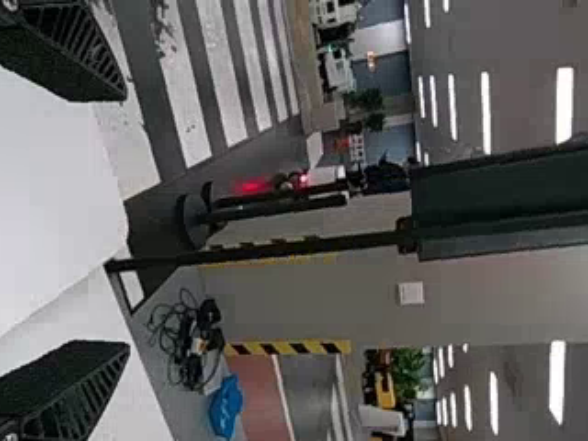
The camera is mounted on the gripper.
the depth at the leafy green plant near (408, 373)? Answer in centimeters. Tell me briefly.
From the lens, the leafy green plant near (408, 373) is about 1071.1cm away.
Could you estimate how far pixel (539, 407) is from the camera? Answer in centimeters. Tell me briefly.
Pixel (539, 407) appears at a camera distance of 517.8cm.
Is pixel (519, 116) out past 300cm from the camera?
yep
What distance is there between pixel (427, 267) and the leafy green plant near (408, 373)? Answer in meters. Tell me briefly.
Pixel (427, 267) and the leafy green plant near (408, 373) are 9.691m apart.
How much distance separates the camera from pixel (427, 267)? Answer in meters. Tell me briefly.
Pixel (427, 267) has a depth from the camera of 2.123m.
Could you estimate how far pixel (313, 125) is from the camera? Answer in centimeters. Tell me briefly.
The camera is separated from pixel (313, 125) by 642.9cm.
